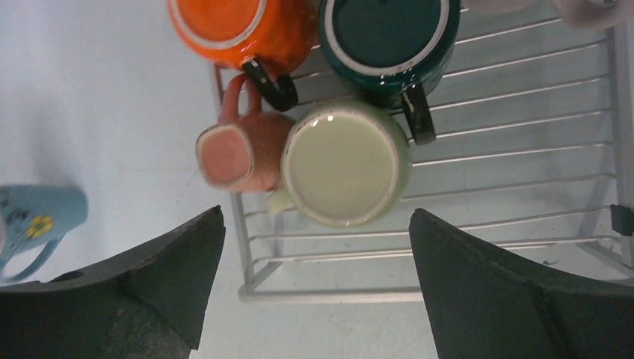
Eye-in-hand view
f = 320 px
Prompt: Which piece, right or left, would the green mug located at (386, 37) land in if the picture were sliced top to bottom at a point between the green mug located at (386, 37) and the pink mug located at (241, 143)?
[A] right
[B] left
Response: A

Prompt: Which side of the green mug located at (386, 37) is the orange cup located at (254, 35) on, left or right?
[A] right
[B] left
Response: B

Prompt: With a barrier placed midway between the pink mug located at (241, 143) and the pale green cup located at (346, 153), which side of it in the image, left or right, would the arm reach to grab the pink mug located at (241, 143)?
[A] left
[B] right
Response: A

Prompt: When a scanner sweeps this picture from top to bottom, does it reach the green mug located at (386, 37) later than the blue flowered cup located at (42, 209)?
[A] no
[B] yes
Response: A

